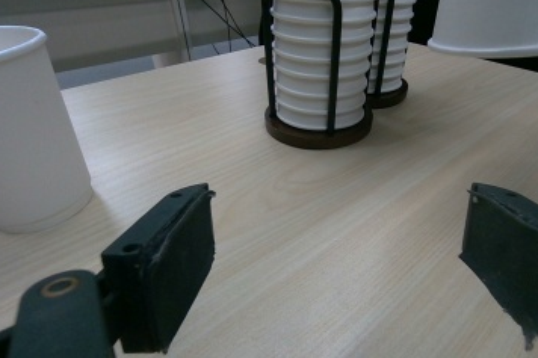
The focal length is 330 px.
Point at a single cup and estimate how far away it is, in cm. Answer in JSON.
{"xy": [34, 132], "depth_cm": 18.2}
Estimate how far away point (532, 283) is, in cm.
6.7
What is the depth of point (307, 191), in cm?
24.6
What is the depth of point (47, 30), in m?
1.260
